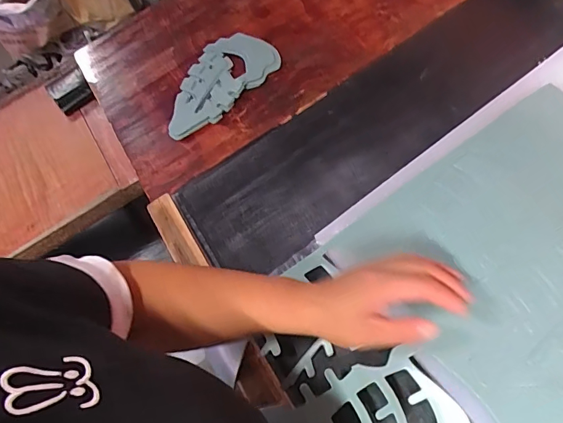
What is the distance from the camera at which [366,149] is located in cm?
55.2

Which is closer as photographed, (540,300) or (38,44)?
(540,300)

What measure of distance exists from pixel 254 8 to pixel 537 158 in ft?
1.636

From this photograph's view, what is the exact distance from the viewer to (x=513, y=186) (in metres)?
0.454

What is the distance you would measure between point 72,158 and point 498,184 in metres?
0.896

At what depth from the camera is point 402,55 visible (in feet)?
1.996

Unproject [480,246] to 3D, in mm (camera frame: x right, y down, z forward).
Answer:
(196, 34, 437)

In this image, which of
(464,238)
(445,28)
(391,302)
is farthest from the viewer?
(445,28)

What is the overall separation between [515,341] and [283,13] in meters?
0.567

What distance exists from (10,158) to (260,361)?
35.74 inches

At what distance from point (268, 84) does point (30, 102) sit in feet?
2.530

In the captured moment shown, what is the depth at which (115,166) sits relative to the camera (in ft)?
3.152

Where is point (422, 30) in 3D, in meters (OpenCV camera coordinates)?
(0.198, -0.254, 0.625)

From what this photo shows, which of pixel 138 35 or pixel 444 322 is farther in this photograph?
pixel 138 35

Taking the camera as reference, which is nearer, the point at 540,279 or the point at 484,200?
the point at 540,279

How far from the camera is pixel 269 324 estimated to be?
370mm

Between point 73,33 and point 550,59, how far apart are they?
2.091m

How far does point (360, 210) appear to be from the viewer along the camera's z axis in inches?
19.39

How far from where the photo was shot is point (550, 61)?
20.22 inches

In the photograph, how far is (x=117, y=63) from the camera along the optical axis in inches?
31.26

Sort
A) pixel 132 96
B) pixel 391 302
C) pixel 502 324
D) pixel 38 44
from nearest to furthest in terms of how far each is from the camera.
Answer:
pixel 391 302 < pixel 502 324 < pixel 132 96 < pixel 38 44

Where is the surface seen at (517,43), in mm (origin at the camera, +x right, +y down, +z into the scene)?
(290, -206, 546)

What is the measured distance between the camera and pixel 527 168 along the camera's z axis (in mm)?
460
